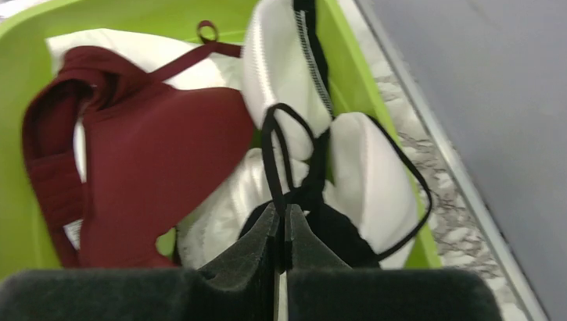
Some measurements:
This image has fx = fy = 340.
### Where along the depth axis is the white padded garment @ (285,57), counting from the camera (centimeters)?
about 23.5cm

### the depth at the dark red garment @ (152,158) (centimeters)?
about 20.9cm

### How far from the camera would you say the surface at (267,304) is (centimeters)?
about 7.6cm

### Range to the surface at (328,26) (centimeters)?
about 26.8cm

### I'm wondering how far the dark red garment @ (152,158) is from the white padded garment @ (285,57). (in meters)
about 0.110m

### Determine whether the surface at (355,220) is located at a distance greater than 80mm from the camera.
yes

